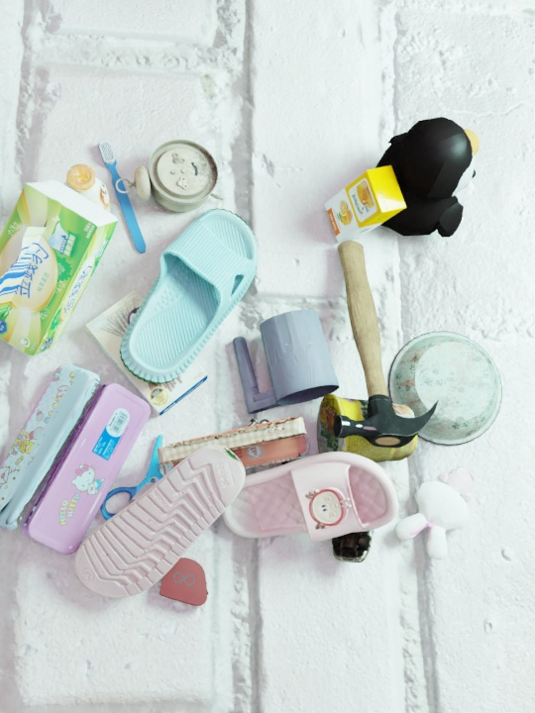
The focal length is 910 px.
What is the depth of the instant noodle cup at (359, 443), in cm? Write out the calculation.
Endpoints: (316, 422), (418, 438)
Actual span ≈ 13.1 cm
Span in the image = √((418 - 316)² + (438 - 422)²) = 103 px
Depth = focal length × actual span / span in the image = 910 × 13.1 / 103 = 115.7 cm
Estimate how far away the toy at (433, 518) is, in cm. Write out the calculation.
Endpoints: (471, 475), (426, 551)
Actual span ≈ 11.2 cm
Span in the image = √((471 - 426)² + (551 - 475)²) = 88 px
Depth = focal length × actual span / span in the image = 910 × 11.2 / 88 = 115.8 cm
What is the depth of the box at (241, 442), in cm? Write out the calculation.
Endpoints: (159, 460), (306, 436)
Actual span ≈ 18.1 cm
Span in the image = √((306 - 159)² + (460 - 436)²) = 149 px
Depth = focal length × actual span / span in the image = 910 × 18.1 / 149 = 110.5 cm
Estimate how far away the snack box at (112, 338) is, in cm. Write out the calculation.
Endpoints: (111, 305), (187, 395)
Actual span ≈ 15.1 cm
Span in the image = √((187 - 111)² + (395 - 305)²) = 118 px
Depth = focal length × actual span / span in the image = 910 × 15.1 / 118 = 116.4 cm
